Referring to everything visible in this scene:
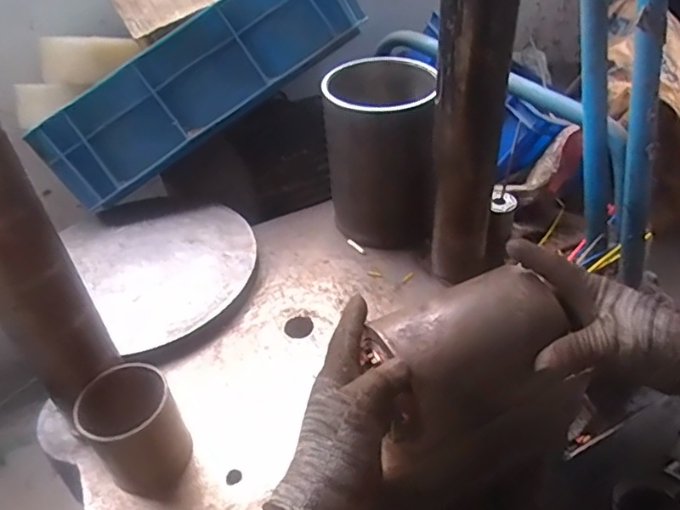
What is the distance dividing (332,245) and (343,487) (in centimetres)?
38.5

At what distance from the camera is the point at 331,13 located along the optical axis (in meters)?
0.715

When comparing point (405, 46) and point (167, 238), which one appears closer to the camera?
point (167, 238)

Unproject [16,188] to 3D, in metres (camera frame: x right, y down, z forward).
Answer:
(-0.211, -0.044, 0.379)

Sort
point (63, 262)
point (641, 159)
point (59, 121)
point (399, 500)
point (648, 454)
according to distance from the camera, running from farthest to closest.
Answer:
point (648, 454) → point (399, 500) → point (59, 121) → point (641, 159) → point (63, 262)

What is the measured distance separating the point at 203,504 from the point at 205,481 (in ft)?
0.065

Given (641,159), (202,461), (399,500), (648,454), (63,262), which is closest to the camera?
(63,262)

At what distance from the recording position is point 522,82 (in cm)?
71.6

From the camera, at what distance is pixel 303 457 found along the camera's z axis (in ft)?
1.200

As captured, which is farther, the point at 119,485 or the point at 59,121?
the point at 59,121

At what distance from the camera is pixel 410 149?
0.614 metres

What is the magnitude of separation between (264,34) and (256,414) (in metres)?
0.457

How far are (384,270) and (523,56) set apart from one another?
2.616 ft

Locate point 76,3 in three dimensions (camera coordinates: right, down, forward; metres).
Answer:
(-0.391, -0.374, 0.863)

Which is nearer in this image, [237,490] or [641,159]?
[237,490]

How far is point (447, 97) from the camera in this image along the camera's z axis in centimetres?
50.8

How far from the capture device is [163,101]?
0.694 metres

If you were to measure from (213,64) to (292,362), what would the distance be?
381 millimetres

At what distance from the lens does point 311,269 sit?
67.0 cm

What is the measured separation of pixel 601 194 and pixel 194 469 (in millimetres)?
529

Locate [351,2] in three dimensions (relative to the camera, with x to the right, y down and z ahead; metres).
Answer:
(0.015, -0.323, 0.726)

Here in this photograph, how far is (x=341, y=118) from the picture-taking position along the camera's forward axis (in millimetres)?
594

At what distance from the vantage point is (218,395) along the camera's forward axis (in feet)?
1.784
